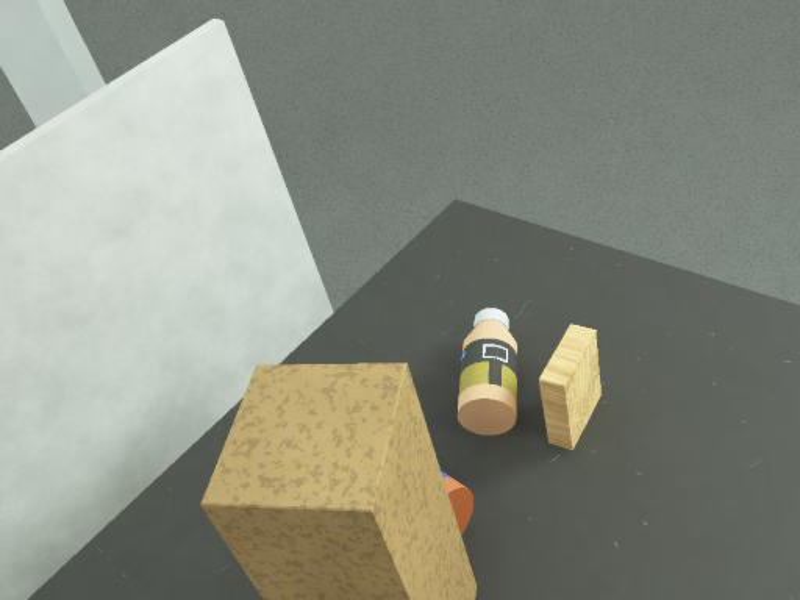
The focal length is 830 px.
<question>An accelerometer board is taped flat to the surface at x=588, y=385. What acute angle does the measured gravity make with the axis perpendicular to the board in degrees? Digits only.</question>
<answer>90</answer>
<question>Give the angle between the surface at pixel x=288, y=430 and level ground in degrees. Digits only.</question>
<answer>0</answer>
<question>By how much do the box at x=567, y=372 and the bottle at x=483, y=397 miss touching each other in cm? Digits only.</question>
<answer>2.5</answer>
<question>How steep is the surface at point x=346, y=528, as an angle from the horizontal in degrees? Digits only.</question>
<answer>90</answer>
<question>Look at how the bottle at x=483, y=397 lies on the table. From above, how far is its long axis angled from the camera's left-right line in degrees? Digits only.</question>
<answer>83</answer>
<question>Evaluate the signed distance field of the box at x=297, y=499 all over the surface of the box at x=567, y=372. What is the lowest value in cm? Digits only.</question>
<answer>13.2</answer>
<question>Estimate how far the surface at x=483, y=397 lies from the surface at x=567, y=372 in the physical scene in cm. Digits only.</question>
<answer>7.4</answer>
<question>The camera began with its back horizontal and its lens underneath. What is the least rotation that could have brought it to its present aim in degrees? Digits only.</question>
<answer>49</answer>
